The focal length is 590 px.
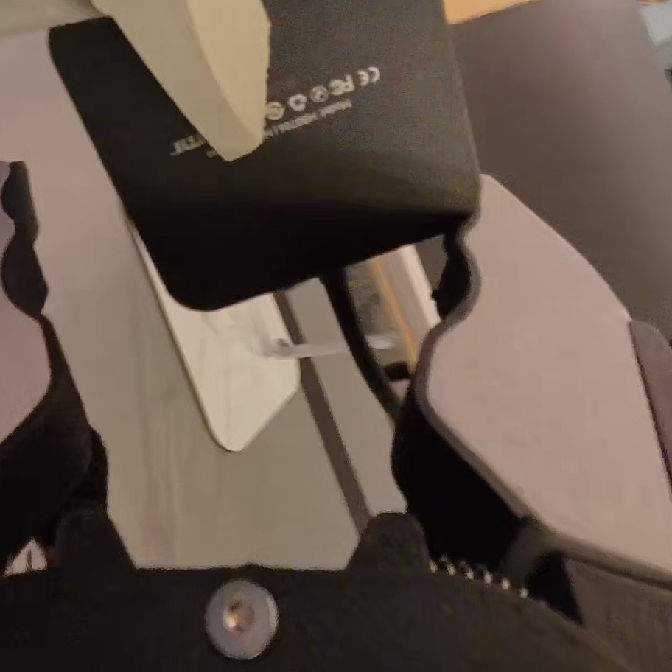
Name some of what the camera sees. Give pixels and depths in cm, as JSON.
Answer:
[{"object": "switch", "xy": [336, 116], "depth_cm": 9.4}]

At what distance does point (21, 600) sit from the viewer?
0.05 metres

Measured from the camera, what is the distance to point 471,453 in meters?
0.07

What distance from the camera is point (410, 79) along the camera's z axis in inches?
3.66

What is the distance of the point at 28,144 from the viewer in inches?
13.45

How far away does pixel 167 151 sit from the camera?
0.302ft

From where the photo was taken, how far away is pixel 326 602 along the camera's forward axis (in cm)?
5.7

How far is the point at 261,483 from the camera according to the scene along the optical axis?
19.66 inches

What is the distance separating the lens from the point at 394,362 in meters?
0.82
